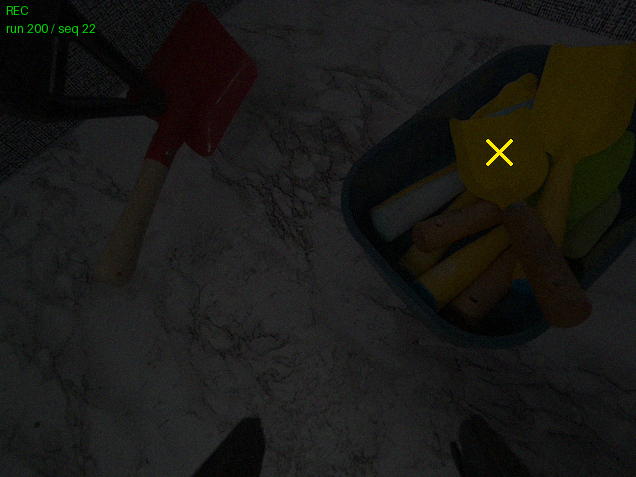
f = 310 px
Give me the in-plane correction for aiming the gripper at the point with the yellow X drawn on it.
11.2 cm to the right, then 5.0 cm up
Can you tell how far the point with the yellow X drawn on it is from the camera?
25.2 cm
